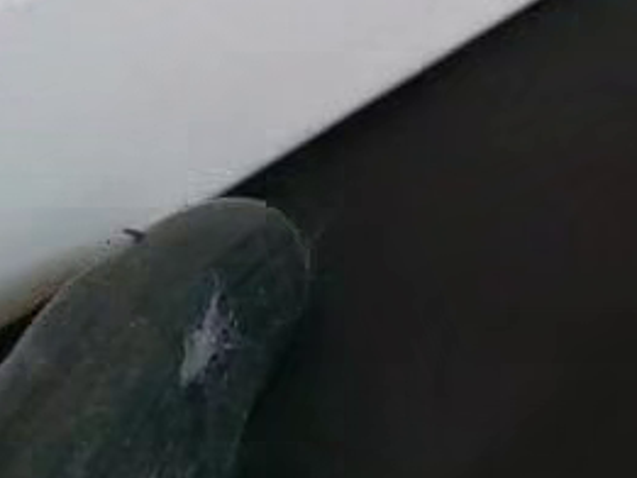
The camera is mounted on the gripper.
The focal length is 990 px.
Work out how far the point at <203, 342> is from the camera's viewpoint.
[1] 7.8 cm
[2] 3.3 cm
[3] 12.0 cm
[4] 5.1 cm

[1] 7.8 cm

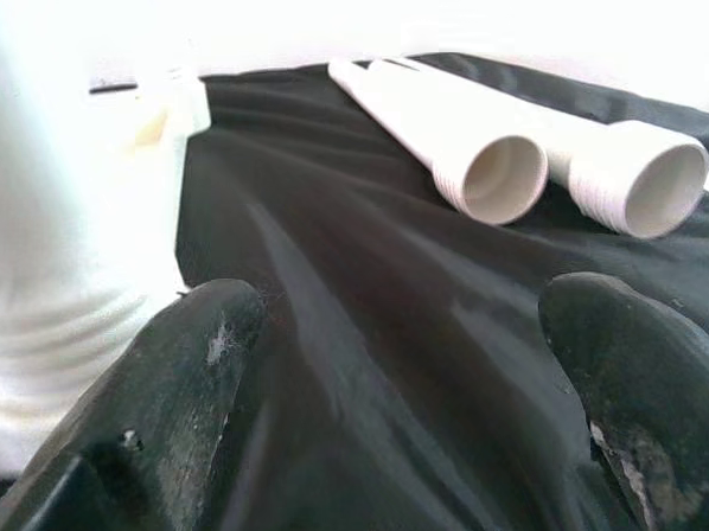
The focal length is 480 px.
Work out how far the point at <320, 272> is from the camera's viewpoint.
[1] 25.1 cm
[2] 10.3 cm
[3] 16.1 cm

[1] 25.1 cm

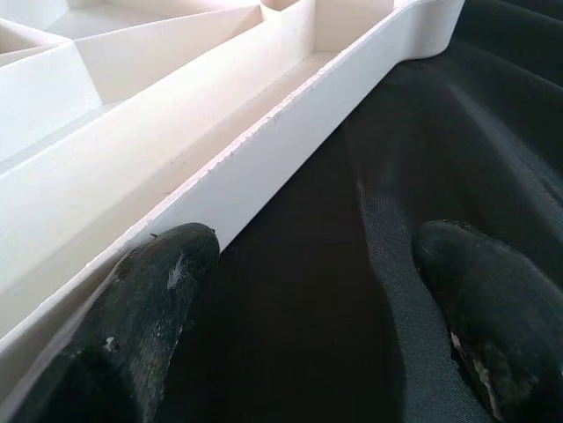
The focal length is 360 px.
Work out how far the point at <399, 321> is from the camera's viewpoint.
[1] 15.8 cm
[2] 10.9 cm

[2] 10.9 cm

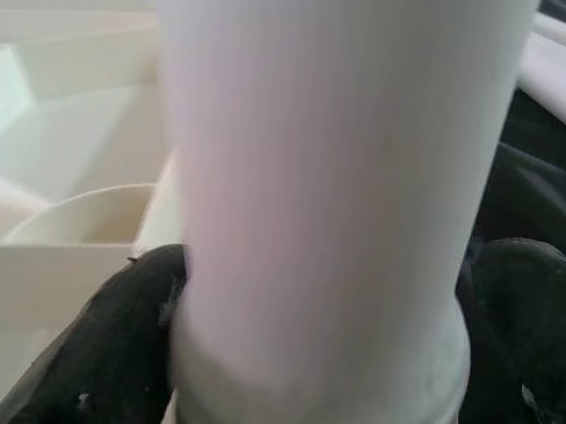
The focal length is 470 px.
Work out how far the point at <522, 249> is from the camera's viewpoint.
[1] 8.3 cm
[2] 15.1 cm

[1] 8.3 cm

